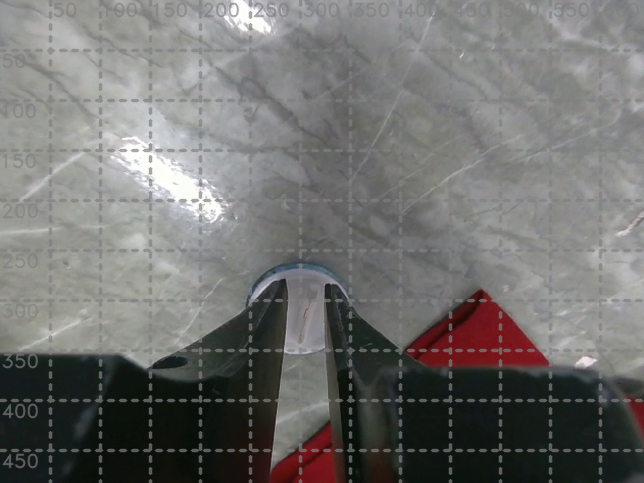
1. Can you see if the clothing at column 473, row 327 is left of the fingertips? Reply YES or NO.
NO
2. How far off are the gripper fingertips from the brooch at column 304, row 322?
22 mm
